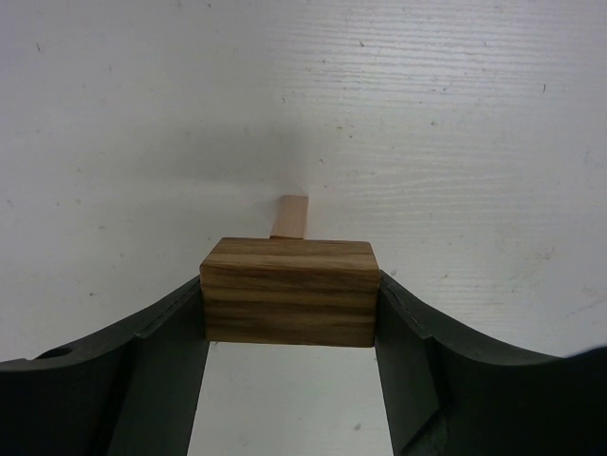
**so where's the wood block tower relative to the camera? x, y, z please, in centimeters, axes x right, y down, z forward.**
(-0.8, -0.7, 19.6)

